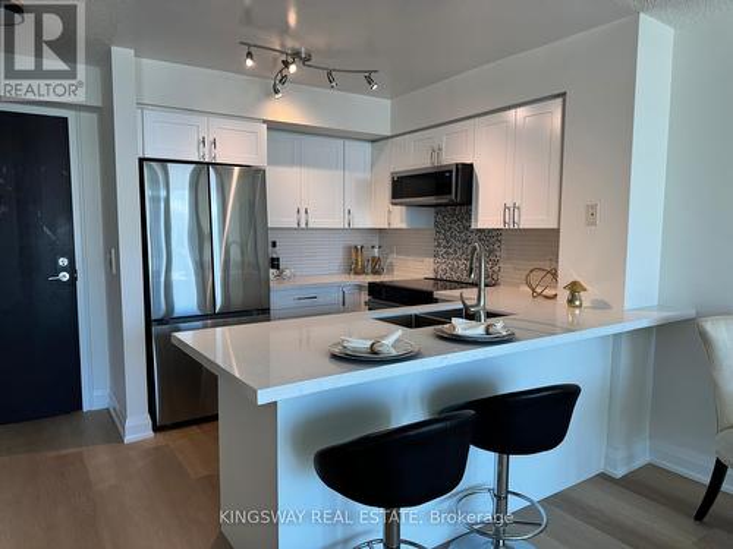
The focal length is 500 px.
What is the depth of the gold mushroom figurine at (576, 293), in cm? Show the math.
Opposite edges: (575, 279), (575, 308)
Real size ≈ 15.2 cm
Size in the image = 308 - 279 = 29 px
Depth = focal length · real size / size in the image = 500 · 15.2 / 29 = 262.1 cm
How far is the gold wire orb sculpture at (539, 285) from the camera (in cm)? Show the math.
Opposite edges: (524, 282), (558, 282)
Real size ≈ 23.2 cm
Size in the image = 558 - 524 = 34 px
Depth = focal length · real size / size in the image = 500 · 23.2 / 34 = 341.2 cm
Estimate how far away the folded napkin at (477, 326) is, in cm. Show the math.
Opposite edges: (448, 327), (507, 329)
Real size ≈ 23.4 cm
Size in the image = √((507 - 448)² + (329 - 327)²) = 59 px
Depth = focal length · real size / size in the image = 500 · 23.4 / 59 = 198.3 cm
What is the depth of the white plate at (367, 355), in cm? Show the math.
Opposite edges: (329, 352), (419, 352)
Real size ≈ 30.5 cm
Size in the image = 419 - 329 = 90 px
Depth = focal length · real size / size in the image = 500 · 30.5 / 90 = 169.4 cm
